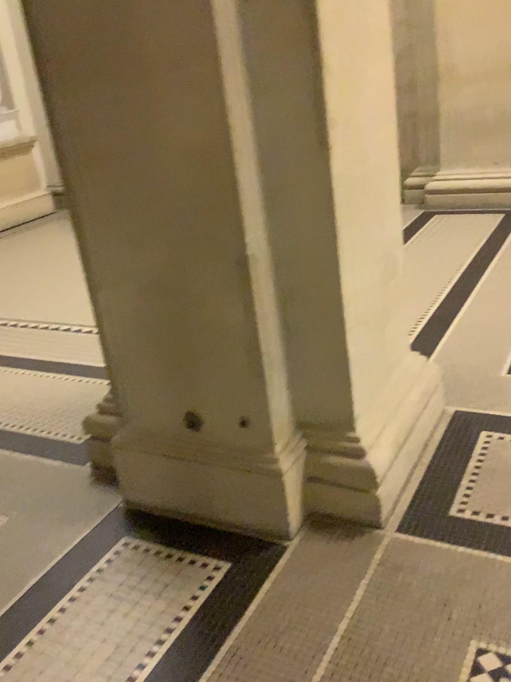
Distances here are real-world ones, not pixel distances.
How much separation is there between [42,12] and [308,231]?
87 centimetres

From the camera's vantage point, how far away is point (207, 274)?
1.87 meters

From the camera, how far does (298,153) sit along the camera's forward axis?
1.80 m

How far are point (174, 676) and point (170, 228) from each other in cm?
109

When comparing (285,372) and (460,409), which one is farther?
(460,409)

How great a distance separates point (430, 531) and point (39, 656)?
1082mm

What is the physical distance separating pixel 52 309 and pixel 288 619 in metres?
3.01

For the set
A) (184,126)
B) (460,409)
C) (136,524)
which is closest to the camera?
(184,126)

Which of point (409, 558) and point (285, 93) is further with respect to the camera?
point (409, 558)

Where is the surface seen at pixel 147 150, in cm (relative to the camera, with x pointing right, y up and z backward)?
(-28, 48, -180)

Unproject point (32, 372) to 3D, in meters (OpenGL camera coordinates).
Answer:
(-1.07, -0.15, -3.45)

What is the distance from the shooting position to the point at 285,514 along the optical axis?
2.07 meters

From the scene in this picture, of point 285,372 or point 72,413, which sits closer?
point 285,372

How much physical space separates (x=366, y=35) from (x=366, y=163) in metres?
0.36

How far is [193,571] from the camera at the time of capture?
2.01 meters

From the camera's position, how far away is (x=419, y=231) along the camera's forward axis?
4904mm

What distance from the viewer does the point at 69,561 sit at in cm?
213

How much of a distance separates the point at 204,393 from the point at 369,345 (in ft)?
1.73

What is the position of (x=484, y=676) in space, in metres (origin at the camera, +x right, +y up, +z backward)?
(0.49, -0.72, -1.57)

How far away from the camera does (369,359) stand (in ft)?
7.17

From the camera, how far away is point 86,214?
6.45 feet

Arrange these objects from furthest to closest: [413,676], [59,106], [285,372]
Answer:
[285,372], [59,106], [413,676]

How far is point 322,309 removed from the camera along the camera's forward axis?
6.47ft
